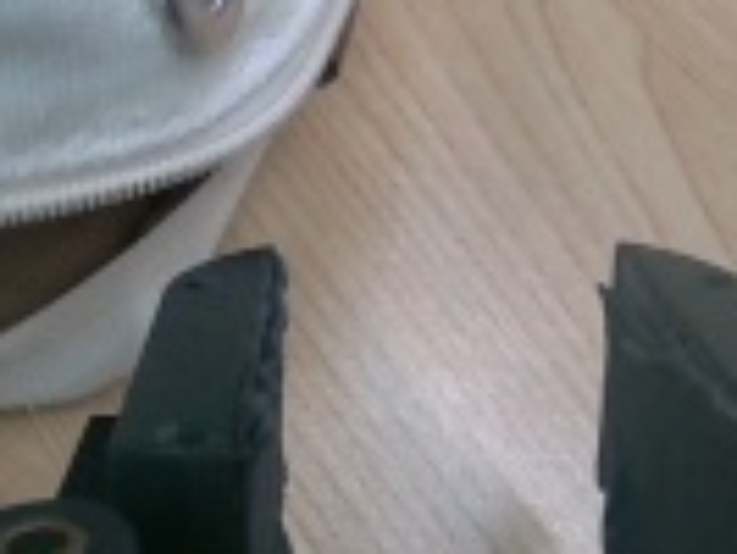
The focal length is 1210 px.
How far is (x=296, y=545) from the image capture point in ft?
0.455

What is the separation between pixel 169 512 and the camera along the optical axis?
7.5 cm

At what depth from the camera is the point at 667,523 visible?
0.089 metres

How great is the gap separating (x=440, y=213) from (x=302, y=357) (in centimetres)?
2.6

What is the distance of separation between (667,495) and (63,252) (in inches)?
3.19

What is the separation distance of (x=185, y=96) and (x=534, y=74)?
0.222 ft

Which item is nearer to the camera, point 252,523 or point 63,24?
point 252,523

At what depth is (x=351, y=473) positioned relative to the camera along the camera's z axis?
14.2cm

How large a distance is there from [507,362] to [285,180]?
38 millimetres

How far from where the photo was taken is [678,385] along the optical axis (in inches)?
3.41

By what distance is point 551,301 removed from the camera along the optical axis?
0.495ft

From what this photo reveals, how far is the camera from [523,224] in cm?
15.6

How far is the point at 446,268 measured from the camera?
0.153 metres

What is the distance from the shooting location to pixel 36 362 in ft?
0.466

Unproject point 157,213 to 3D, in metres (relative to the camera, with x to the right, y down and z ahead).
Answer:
(-0.025, -0.008, 0.143)

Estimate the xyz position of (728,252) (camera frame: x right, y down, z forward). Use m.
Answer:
(0.046, -0.003, 0.154)

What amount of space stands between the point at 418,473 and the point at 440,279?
25mm

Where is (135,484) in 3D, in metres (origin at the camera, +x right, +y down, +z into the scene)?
(-0.014, 0.013, 0.074)
